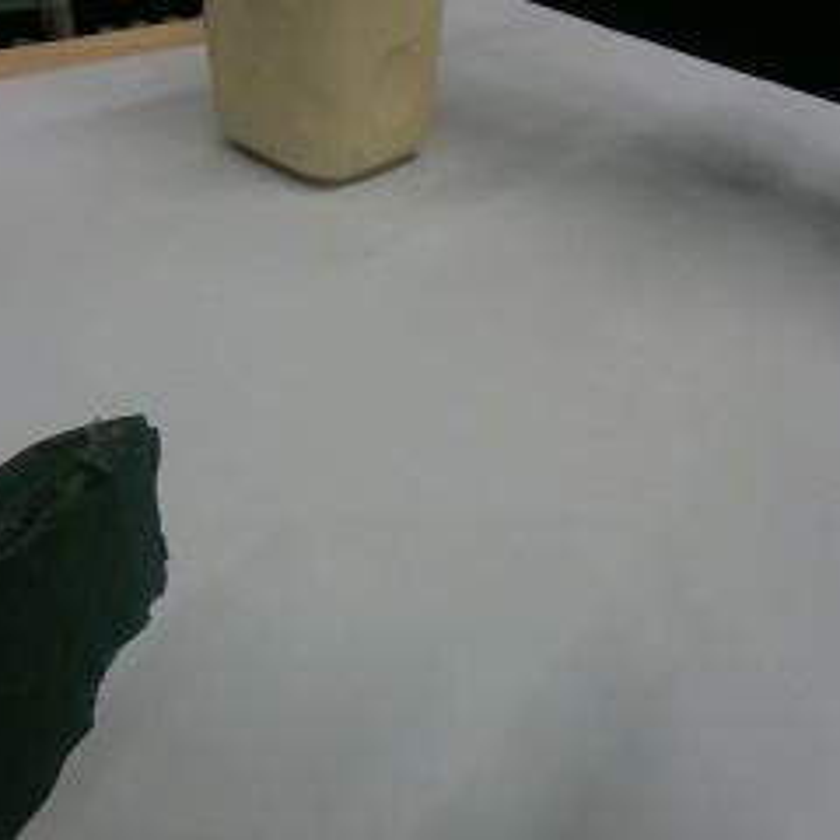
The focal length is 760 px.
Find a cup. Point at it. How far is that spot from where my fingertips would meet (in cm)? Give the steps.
Where the fingertips would meet: at (527, 471), depth: about 11.4 cm
Cup: at (323, 78), depth: about 30.3 cm
Forward = object depth - fingertip depth = 30.3 - 11.4 = 18.9 cm
Right of the fingertips: about -6.5 cm
Down from the fingertips: about -14.4 cm
Distance = sqrt(forward^2 + right^2 + down^2) = sqrt(18.9^2 + (-6.5)^2 + (-14.4)^2) = 24.6 cm
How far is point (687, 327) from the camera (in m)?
0.30
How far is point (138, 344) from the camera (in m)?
0.24
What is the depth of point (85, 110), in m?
0.37
